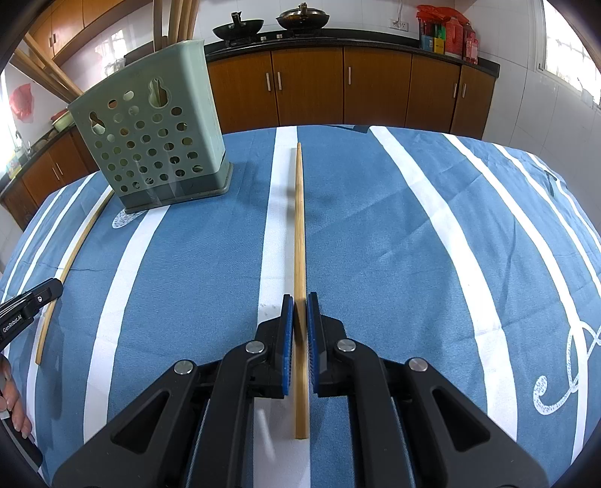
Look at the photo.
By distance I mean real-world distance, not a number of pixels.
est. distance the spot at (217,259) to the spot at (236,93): 120.9 centimeters.
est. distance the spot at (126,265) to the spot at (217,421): 16.9 centimeters.
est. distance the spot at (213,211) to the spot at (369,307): 14.1 centimeters.
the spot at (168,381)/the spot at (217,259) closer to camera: The spot at (168,381).
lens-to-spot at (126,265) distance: 15.2 centimeters.
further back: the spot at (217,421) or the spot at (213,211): The spot at (213,211).
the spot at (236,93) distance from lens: 100.8 centimeters.
